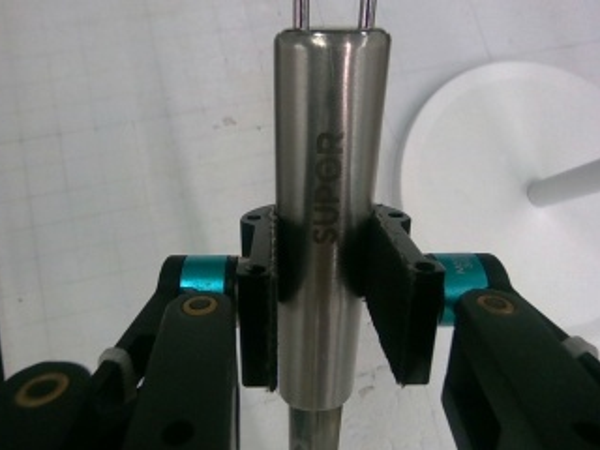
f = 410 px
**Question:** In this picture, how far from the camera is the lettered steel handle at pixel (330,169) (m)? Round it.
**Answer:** 0.08 meters

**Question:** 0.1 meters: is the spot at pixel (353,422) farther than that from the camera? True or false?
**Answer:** true

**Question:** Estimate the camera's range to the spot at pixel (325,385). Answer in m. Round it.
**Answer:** 0.11 meters

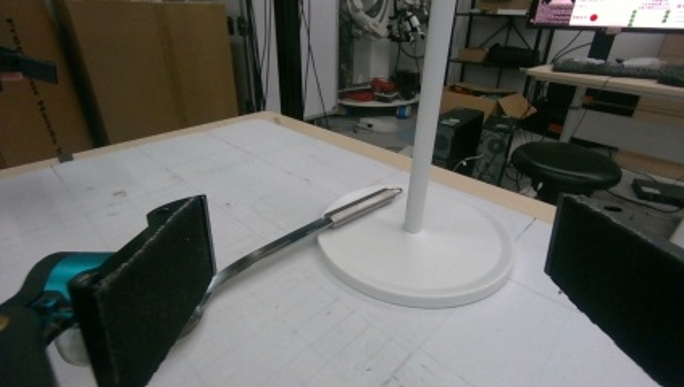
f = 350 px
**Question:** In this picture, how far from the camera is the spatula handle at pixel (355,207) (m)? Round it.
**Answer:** 0.40 meters

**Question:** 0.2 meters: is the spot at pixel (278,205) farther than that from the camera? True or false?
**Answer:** true

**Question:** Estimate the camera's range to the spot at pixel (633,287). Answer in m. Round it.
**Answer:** 0.07 meters

